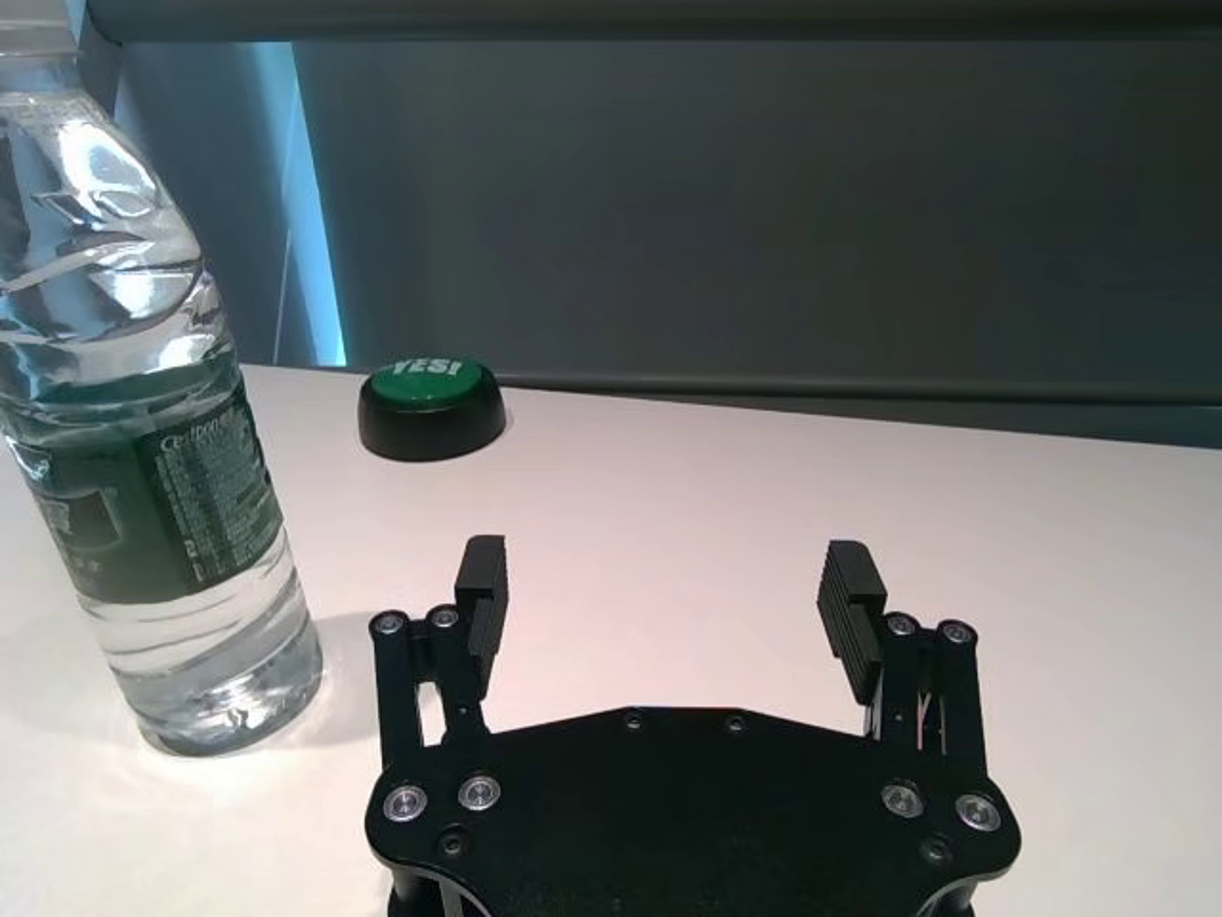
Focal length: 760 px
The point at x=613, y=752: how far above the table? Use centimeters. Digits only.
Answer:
12.3
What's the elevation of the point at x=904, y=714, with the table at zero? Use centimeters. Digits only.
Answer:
11.5
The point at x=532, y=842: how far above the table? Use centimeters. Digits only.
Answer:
12.3
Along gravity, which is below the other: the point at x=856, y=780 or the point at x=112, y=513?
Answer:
point at x=112, y=513
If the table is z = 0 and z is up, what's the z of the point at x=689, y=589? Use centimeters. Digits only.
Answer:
0.0
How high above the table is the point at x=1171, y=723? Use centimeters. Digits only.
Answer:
0.0
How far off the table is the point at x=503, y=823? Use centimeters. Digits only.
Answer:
12.3
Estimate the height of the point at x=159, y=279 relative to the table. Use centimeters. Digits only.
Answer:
15.7
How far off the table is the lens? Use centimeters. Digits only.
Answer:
21.4
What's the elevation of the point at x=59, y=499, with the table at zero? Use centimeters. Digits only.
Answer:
10.6
